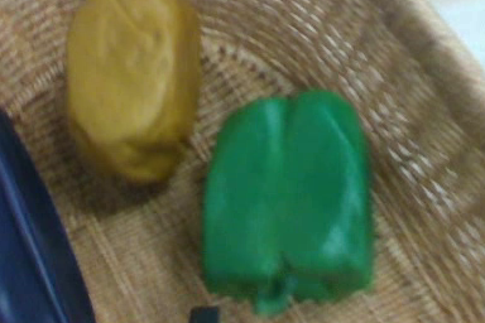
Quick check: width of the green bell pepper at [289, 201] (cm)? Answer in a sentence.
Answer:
The true width of the green bell pepper at [289, 201] is 6.1 cm.
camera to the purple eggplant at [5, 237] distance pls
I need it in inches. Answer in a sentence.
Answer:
The distance from the camera to the purple eggplant at [5, 237] is 12.3 in.
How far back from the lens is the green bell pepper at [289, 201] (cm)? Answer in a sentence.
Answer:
The green bell pepper at [289, 201] sits 27.4 cm from the camera.
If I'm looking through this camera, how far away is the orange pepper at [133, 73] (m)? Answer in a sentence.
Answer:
The range from the camera to the orange pepper at [133, 73] is 0.300 m.
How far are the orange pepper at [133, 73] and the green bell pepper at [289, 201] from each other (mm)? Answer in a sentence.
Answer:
Measured point to point, the orange pepper at [133, 73] and the green bell pepper at [289, 201] are 82 mm apart.
